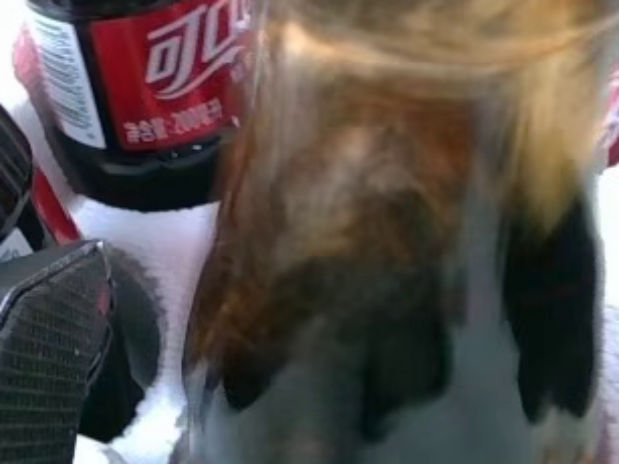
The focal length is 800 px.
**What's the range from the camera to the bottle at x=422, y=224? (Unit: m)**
roughly 0.073 metres

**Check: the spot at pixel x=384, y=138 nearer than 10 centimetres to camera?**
yes

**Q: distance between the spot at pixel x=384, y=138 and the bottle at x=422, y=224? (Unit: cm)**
roughly 0.9 centimetres

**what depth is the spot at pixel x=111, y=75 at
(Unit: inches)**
roughly 6.1 inches

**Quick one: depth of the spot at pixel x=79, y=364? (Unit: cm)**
roughly 9.1 centimetres

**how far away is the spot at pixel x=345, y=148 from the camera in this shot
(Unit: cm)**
roughly 7.2 centimetres

